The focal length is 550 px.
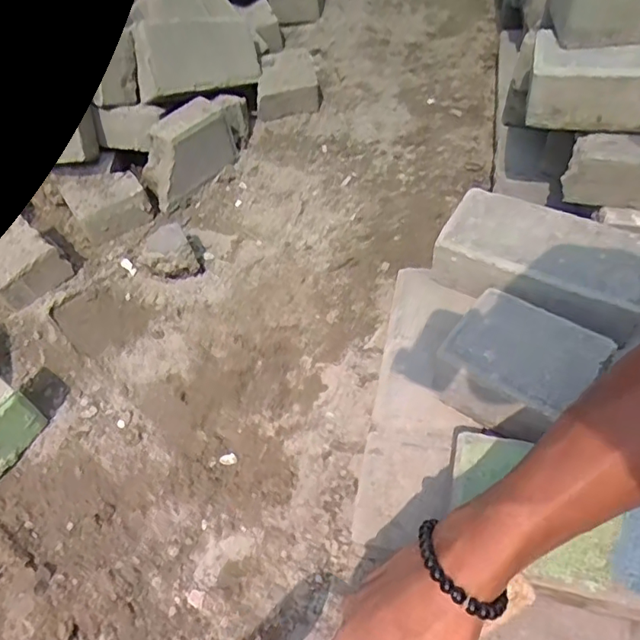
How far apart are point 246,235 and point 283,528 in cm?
41.8

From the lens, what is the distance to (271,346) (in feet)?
2.194

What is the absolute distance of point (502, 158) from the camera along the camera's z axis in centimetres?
70.3

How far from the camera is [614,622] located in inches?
16.15

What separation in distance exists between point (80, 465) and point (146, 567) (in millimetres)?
145

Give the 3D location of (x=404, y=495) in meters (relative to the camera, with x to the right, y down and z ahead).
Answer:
(0.075, 0.155, 0.483)

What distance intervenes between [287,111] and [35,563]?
0.750m

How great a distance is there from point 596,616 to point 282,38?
1045mm

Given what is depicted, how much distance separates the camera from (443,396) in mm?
517

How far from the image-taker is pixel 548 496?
0.959ft

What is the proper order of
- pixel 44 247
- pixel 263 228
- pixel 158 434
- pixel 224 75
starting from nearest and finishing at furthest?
pixel 158 434
pixel 44 247
pixel 263 228
pixel 224 75

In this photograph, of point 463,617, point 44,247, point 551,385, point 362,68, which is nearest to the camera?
point 463,617

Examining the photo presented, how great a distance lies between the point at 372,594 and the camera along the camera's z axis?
1.080 ft

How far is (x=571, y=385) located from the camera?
0.452 m

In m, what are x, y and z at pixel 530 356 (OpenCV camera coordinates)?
(0.182, 0.031, 0.474)

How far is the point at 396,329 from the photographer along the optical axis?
1.953 ft

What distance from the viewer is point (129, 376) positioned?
668 mm

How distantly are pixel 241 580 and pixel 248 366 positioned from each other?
0.238 meters

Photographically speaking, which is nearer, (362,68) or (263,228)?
(263,228)

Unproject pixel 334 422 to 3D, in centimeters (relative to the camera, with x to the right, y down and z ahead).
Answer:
(1.6, 11.0, 58.9)

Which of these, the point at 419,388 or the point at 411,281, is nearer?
the point at 419,388

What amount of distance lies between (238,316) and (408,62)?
0.607m
